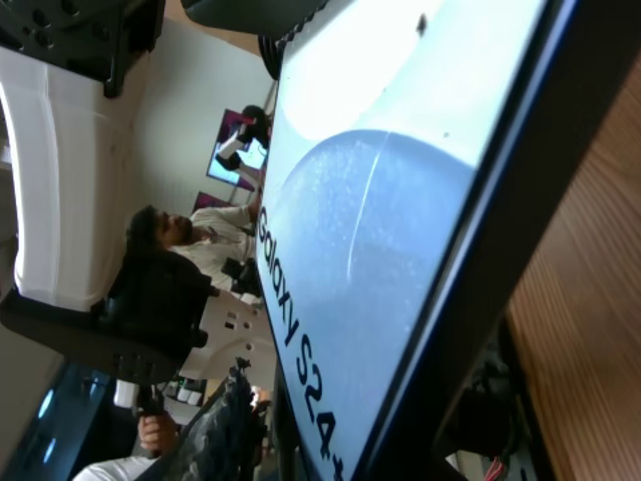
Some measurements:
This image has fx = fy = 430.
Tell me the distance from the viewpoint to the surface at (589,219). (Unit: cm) 47.2 cm.
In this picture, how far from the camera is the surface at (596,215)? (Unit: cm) 46.6 cm.
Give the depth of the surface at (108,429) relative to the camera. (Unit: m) 3.851 m.
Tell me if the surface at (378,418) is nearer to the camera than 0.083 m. Yes.
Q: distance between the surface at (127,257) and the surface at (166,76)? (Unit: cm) 357.6 cm.
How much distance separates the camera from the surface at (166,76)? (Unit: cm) 346.4 cm.
